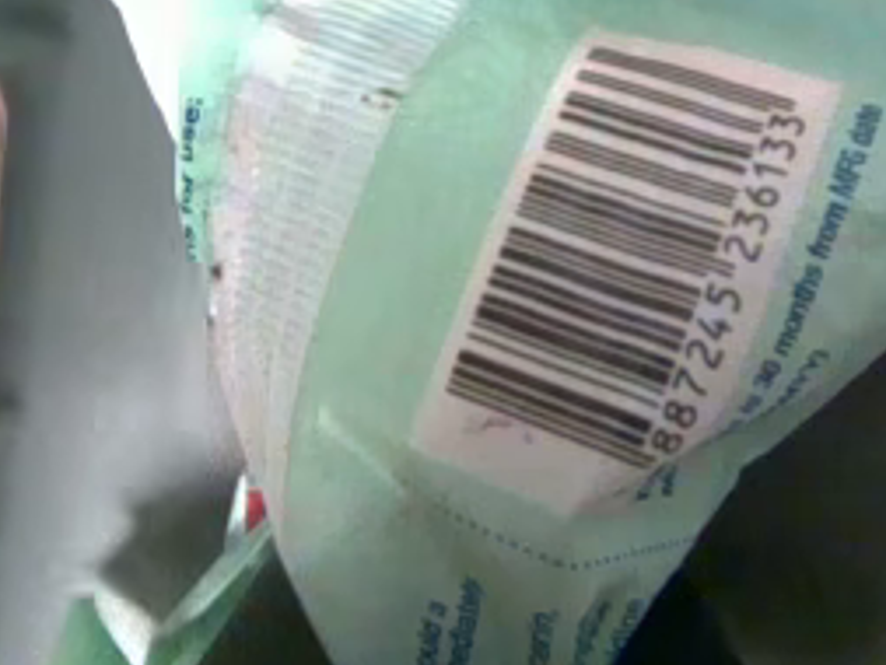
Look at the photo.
How much does the black barcode measure along its longest side (millimeters)?

24

Before I do anything, I need to know how wide the black barcode is. Measure in millimeters.

14

Compute the depth of the pale green packet seen at <635, 145> in camera coordinates. Measure in millimeters.

70

